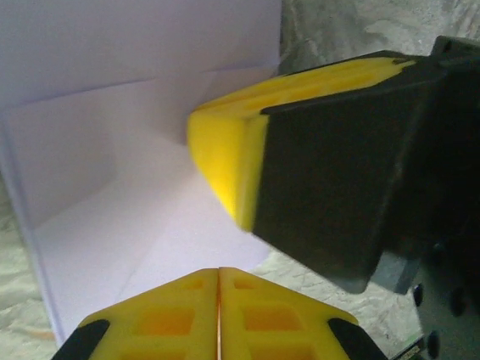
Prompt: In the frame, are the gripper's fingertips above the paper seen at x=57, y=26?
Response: No.

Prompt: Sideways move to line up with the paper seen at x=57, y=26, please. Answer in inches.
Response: For the paper seen at x=57, y=26: 1.6 inches left.

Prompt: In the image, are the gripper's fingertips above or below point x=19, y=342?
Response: The gripper's fingertips appear above point x=19, y=342 in the image.

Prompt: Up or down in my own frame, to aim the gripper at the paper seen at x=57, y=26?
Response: It's up in the gripper's frame.

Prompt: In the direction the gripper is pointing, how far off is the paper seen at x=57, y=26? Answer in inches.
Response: 0.8 inches more.

